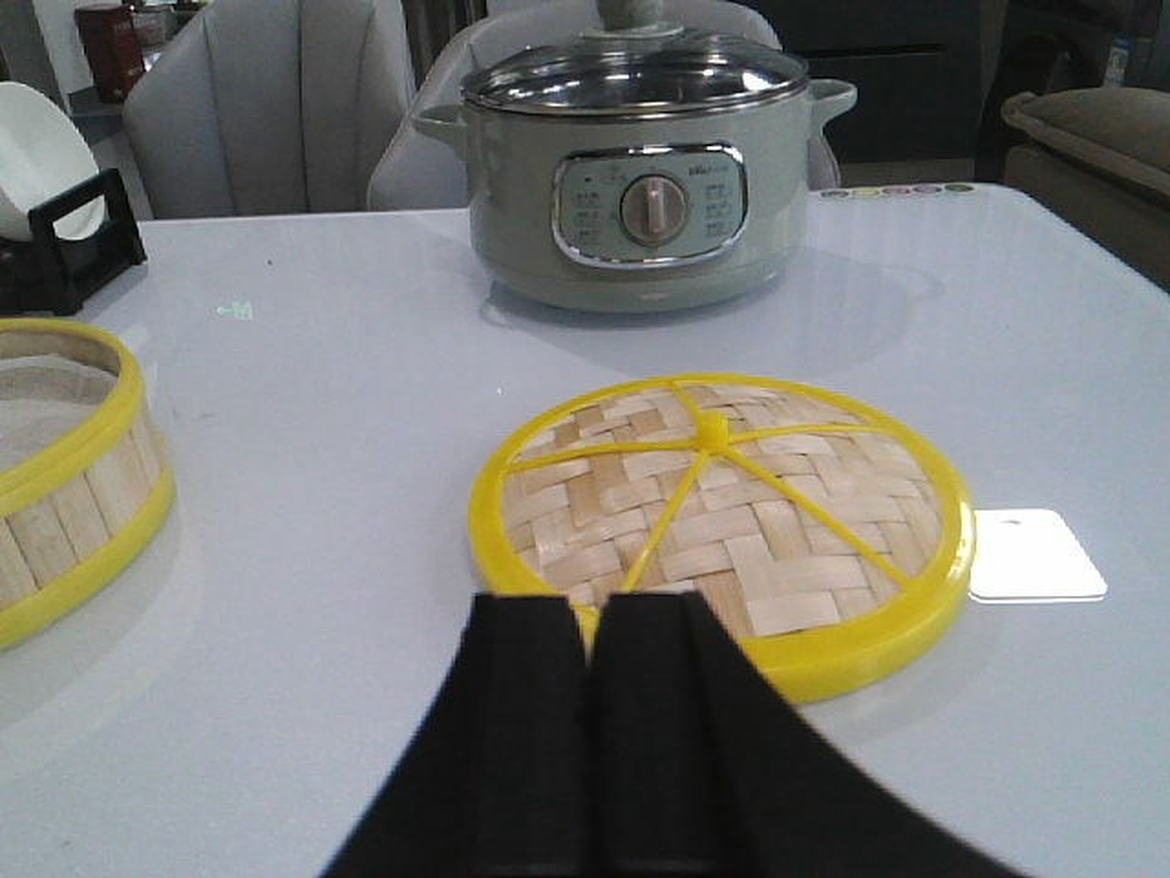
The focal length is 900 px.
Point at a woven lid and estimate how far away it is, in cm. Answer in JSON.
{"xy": [723, 520], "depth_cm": 35.7}
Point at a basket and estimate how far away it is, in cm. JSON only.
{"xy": [64, 476], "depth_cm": 37.1}
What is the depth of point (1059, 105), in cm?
147.1
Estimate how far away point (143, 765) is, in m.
0.310
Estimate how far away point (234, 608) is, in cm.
37.8
